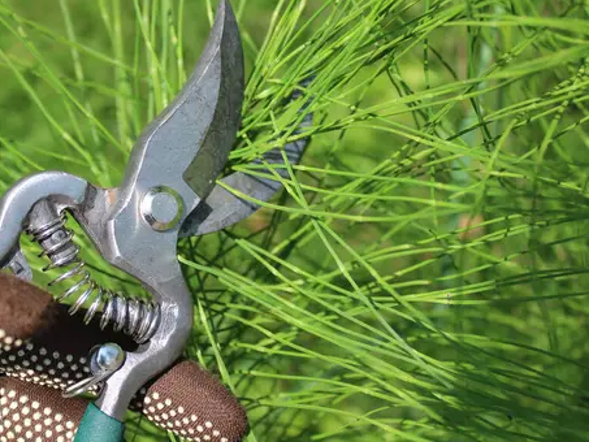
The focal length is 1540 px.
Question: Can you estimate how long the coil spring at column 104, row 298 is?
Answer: 0.04 m

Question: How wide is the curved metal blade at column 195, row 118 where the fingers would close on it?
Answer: 0.02 m

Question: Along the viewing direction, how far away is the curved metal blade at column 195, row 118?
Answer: 0.42 m

